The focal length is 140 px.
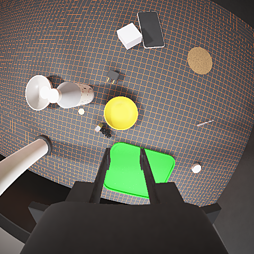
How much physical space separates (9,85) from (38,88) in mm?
197

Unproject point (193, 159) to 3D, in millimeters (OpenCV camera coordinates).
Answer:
(261, 126, 489)

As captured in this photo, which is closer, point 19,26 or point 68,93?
point 68,93

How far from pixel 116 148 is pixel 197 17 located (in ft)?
1.943

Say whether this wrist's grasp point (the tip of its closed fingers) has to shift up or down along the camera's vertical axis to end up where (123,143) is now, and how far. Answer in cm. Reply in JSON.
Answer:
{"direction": "down", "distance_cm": 2.6}

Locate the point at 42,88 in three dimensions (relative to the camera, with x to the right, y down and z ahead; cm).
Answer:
(-32.3, -14.9, 44.5)

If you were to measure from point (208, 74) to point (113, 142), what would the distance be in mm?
425

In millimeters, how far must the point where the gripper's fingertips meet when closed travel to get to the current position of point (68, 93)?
217

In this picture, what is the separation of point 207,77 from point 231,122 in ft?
0.687

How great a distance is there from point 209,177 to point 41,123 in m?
0.753

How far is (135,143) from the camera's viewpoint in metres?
0.483

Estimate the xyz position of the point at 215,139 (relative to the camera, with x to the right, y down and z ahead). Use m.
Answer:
(0.352, 0.051, 0.467)

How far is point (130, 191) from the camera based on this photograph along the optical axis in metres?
0.531

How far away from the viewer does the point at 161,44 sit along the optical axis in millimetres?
391

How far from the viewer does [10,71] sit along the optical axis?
433 mm

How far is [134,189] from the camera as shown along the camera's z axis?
52.8 cm

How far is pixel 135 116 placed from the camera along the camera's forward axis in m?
0.443

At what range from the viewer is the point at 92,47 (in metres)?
0.410

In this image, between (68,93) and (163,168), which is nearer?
(68,93)

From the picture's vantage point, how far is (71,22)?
0.385 meters

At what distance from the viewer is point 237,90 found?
415 millimetres

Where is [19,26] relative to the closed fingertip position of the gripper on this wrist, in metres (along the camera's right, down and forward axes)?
(-0.500, -0.502, 0.234)

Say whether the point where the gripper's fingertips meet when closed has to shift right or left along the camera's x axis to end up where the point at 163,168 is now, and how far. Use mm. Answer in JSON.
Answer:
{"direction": "right", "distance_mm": 141}

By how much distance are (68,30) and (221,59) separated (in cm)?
58.9

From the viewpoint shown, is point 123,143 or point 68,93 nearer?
point 68,93
